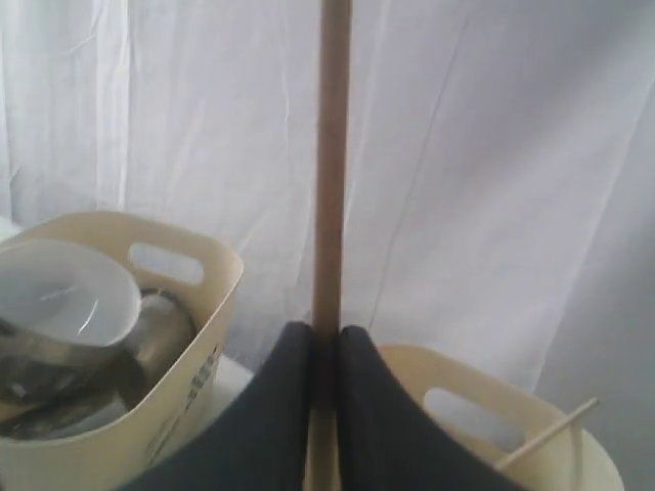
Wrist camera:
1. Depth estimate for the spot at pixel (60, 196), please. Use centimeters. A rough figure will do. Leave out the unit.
74
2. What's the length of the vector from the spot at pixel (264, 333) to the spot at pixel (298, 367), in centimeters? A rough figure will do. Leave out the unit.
54
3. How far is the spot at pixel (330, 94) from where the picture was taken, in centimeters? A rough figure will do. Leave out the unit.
11
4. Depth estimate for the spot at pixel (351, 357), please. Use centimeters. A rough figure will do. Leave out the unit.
10
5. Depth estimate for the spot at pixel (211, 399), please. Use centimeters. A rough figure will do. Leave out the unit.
49
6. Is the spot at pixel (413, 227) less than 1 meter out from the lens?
Yes.
